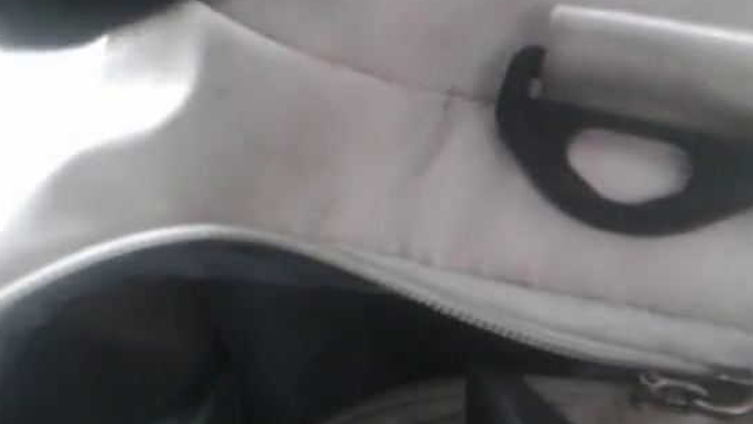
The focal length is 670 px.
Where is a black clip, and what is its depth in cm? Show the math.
Pixel: (734, 175)
Edge pixels: (497, 110), (750, 207)
Apparent size = √((750 − 497)² + (207 − 110)²) = 271 px
Physical size ≈ 4.0 cm
Distance = focal length × physical size ÷ apparent size = 670 × 4.0 ÷ 271 = 9.9 cm
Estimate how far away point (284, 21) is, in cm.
11.4
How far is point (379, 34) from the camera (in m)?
0.11
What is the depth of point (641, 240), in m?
0.10
